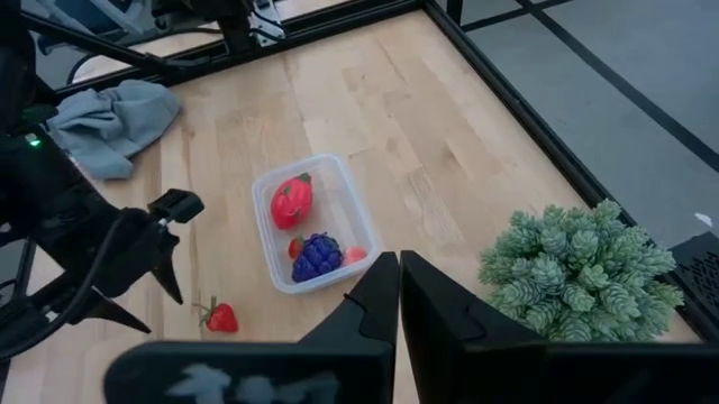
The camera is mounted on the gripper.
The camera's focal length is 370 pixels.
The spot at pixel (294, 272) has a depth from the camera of 420 mm.
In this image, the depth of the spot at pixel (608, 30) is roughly 1919 mm.
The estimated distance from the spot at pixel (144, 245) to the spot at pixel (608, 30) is 2413 mm.
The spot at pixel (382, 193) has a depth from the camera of 495 mm.
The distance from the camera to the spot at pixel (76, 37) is 578 mm.
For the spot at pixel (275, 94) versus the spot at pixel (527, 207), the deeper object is the spot at pixel (275, 94).
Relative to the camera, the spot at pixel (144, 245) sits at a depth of 278 mm.
